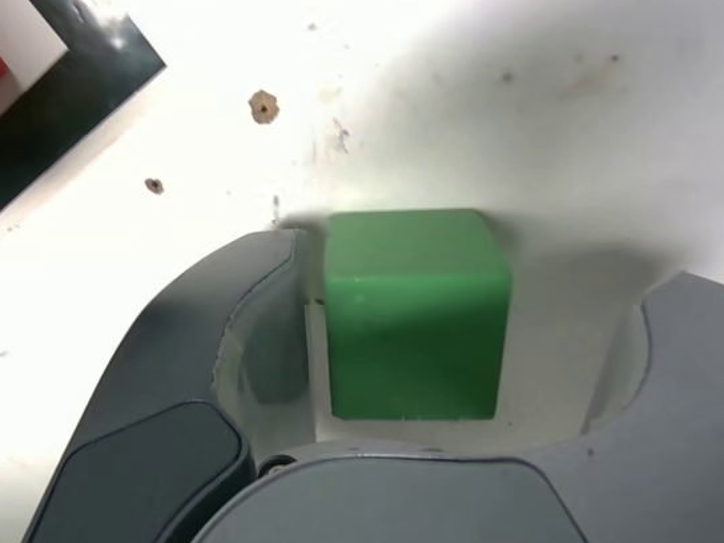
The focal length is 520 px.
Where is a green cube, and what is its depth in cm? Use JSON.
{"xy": [417, 280], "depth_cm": 10.5}
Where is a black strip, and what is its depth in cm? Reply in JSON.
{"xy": [109, 60], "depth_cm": 13.3}
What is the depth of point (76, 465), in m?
0.068
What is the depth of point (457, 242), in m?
0.119
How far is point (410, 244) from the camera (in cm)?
12.0
